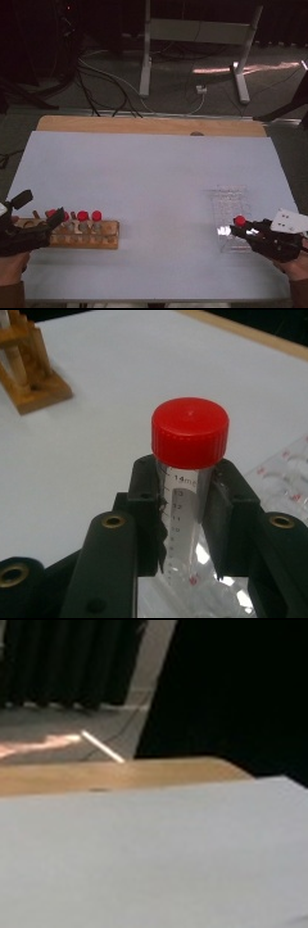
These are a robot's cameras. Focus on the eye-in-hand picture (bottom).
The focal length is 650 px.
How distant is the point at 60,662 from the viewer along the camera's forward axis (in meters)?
2.65

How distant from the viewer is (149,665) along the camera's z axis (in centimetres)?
300.2

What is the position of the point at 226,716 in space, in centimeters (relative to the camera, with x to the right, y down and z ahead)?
(16.7, -13.6, 165.9)

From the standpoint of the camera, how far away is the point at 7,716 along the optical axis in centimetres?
251.6

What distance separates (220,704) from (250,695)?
9.3cm

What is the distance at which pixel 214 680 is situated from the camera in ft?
5.53

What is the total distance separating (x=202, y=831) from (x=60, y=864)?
0.557ft

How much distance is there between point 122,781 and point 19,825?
0.21 m

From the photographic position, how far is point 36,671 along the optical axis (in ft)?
8.51

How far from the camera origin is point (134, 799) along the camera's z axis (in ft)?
2.05

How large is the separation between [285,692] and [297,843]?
0.92 meters

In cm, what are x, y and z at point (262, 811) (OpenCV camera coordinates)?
(10.7, 4.0, 69.1)

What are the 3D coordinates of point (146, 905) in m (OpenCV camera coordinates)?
(-0.006, 0.094, 0.461)

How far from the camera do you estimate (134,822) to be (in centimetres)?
58.0

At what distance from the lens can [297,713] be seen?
4.919ft

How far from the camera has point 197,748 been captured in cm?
174.4
